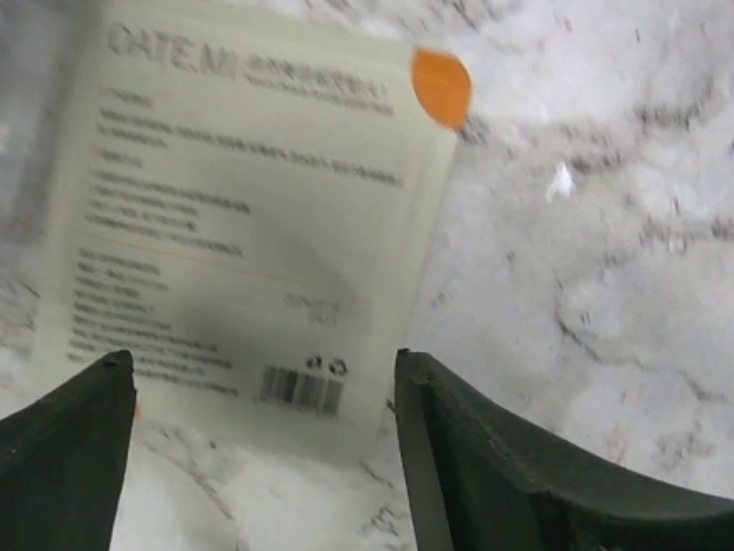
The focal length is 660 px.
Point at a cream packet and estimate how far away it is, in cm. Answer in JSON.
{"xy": [253, 160], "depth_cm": 16.7}
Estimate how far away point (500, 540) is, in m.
0.08
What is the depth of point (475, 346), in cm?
18.2
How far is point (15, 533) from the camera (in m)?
0.09
